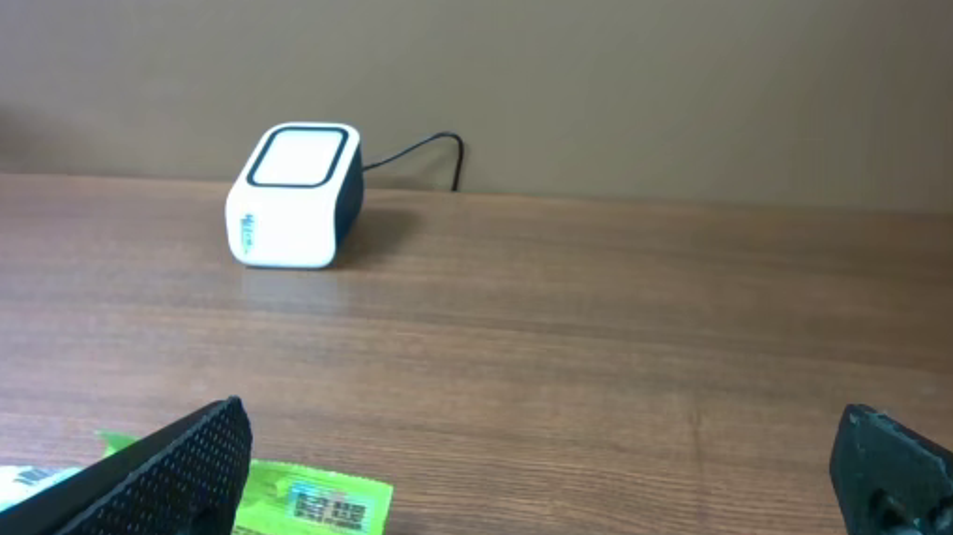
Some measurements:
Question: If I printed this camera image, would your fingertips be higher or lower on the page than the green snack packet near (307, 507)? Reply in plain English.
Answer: In the camera image, the fingertips appear higher than the green snack packet near (307, 507).

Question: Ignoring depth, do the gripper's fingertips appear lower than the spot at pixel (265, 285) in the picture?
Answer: Yes.

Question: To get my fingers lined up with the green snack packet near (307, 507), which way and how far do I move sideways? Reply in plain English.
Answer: Estimate: 10.4 centimeters to the left.

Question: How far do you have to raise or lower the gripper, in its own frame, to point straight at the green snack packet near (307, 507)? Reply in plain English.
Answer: It's 16.0 centimeters down.

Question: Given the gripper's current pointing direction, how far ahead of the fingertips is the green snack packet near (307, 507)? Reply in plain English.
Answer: About 11.5 centimeters along the axis.

